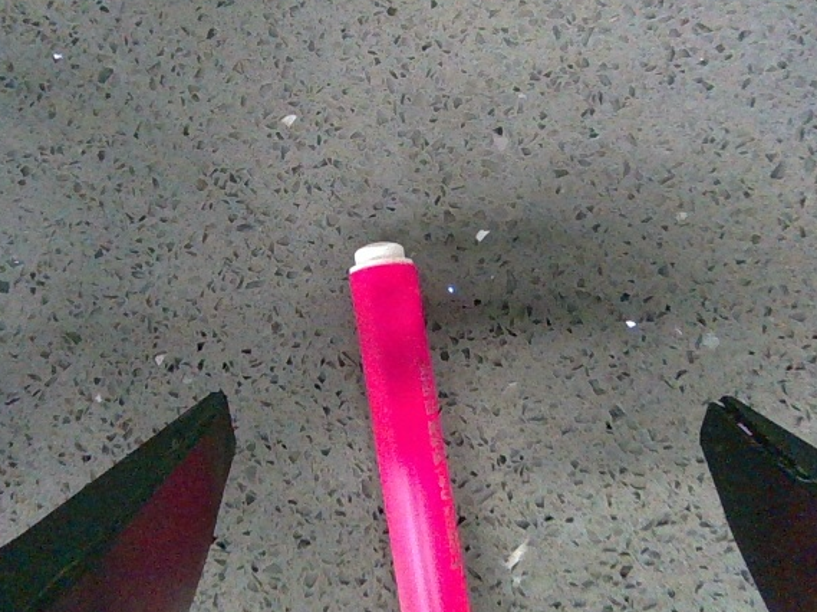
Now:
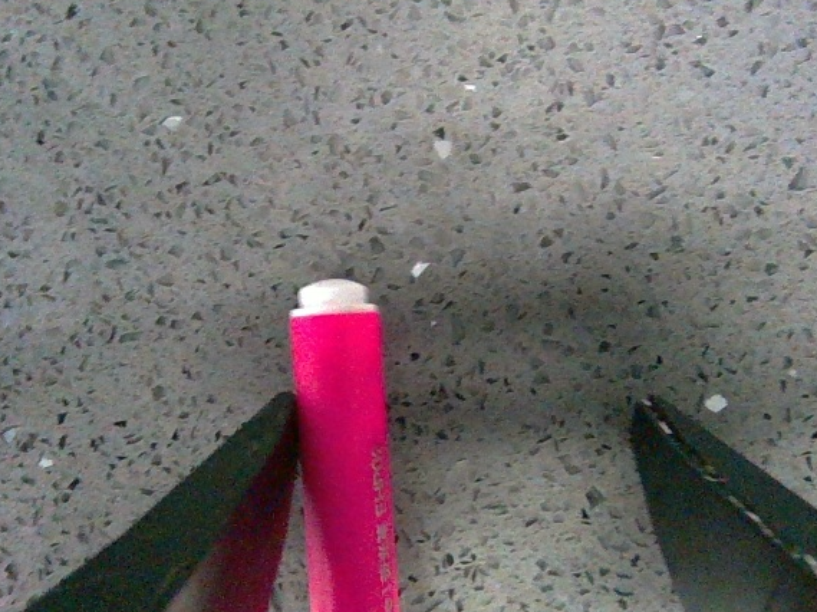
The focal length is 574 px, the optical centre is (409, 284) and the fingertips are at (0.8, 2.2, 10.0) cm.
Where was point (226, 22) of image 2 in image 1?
[332, 42]
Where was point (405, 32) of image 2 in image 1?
[472, 52]
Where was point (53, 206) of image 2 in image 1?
[195, 182]
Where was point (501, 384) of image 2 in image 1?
[544, 324]
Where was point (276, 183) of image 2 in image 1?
[370, 167]
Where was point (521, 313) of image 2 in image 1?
[561, 270]
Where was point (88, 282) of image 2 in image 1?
[222, 241]
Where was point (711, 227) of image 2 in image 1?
[709, 206]
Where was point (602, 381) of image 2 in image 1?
[623, 323]
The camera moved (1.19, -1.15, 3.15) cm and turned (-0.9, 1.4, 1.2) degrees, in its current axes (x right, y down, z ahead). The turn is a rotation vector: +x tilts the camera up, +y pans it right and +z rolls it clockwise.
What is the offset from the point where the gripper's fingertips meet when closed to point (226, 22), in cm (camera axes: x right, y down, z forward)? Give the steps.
In image 1: (332, 42)
Lens distortion: small
Corrected for the turn = (332, 42) rotated by (0.9, -1.4, -1.2) degrees = (312, 32)
Shift in x = 312 - 226 = 86 px
Pixels from centre = 312 - 409 = -97 px
Depth = (focal length * move right - pixels from centre * move ahead) / shift = (574 * 1.19 - (-97) * 3.15) / 86 = (683.06 - (-305.55)) / 86 = 988.61 / 86 = 11.5 cm
Right of the camera = (x - centre x) * depth / focal length = (226 - 409) * 11.5 / 574 = -3.7 cm
Down from the camera = (y - centre y) * depth / focal length = (22 - 284) * 11.5 / 574 = -5.2 cm
From the fingertips = (right, down, depth) - fingertips = (-3.7, -5.2, 11.5) - (0.8, 2.2, 10.0) = (-4.5, -7.4, 1.5) cm
Between the fingers? no
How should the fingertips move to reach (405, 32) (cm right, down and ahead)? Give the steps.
In image 1: (472, 52)
Lens distortion: small
Corrected for the turn = (472, 52) rotated by (0.9, -1.4, -1.2) degrees = (453, 41)
Shift in x = 453 - 405 = 48 px
Pixels from centre = 453 - 409 = 44 px
Depth = (focal length * move right - pixels from centre * move ahead) / shift = (574 * 1.19 - 44 * 3.15) / 48 = (683.06 - 138.6) / 48 = 544.46 / 48 = 11.3 cm
Right of the camera = (x - centre x) * depth / focal length = (405 - 409) * 11.3 / 574 = -0.1 cm
Down from the camera = (y - centre y) * depth / focal length = (32 - 284) * 11.3 / 574 = -5.0 cm
From the fingertips = (right, down, depth) - fingertips = (-0.1, -5.0, 11.3) - (0.8, 2.2, 10.0) = (-0.9, -7.2, 1.3) cm
Between the fingers? no
